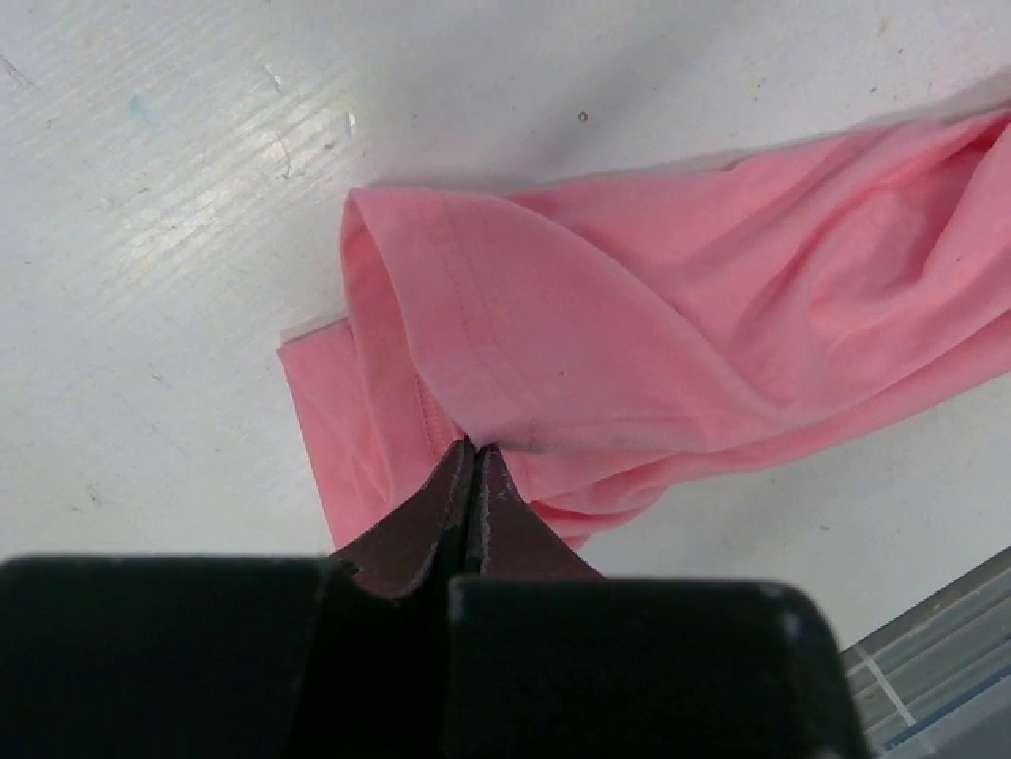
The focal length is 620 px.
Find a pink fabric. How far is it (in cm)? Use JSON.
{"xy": [648, 332], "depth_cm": 18.5}
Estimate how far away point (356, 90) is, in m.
0.18
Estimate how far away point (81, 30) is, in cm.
16.3
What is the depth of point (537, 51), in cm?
18.3
